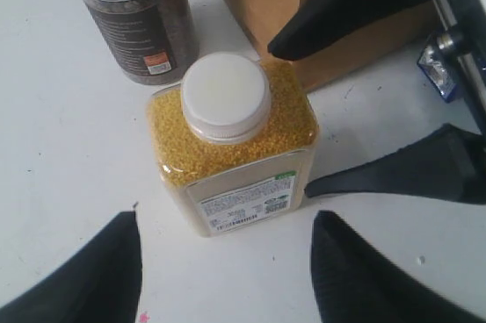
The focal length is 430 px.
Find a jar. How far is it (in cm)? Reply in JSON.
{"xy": [234, 129], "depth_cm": 18.0}
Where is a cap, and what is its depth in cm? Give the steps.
Position in the image: (226, 89)
Opposite edges: (226, 53), (226, 143)
Apparent size = 143 - 53 = 90 px
Actual size ≈ 4.1 cm
Distance from the camera = focal length × actual size / apparent size = 430 × 4.1 / 90 = 19.6 cm
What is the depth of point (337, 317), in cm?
9.7
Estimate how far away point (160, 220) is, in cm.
32.4
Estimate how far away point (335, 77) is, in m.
0.353
